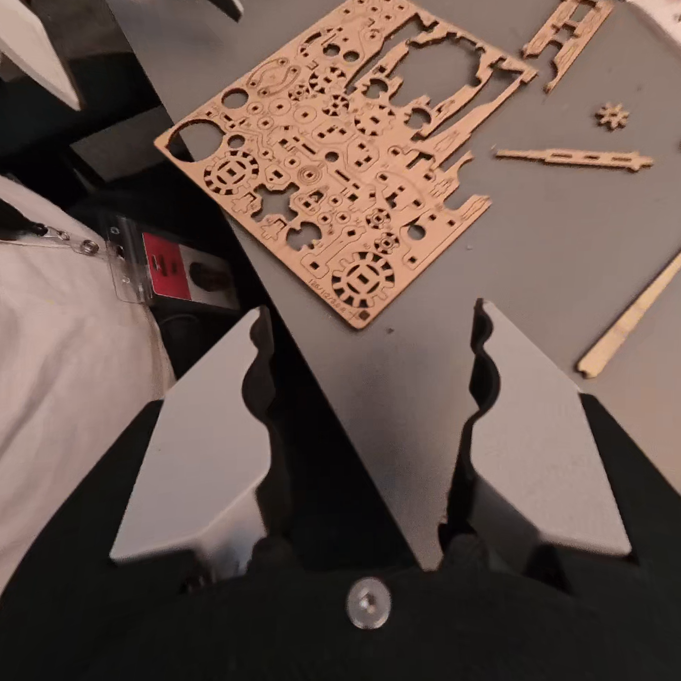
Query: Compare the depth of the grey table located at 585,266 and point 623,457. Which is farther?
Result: The grey table located at 585,266 is farther.
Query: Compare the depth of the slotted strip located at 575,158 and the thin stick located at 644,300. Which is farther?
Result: The slotted strip is farther.
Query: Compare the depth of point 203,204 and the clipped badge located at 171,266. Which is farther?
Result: Point 203,204 is farther.
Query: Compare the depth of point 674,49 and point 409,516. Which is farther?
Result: Point 674,49 is farther.
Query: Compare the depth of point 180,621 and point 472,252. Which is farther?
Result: Point 472,252 is farther.
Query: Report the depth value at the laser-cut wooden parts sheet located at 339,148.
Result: Depth: 20.9 centimetres.
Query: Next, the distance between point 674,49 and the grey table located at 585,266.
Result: Best guess: 16.3 centimetres.
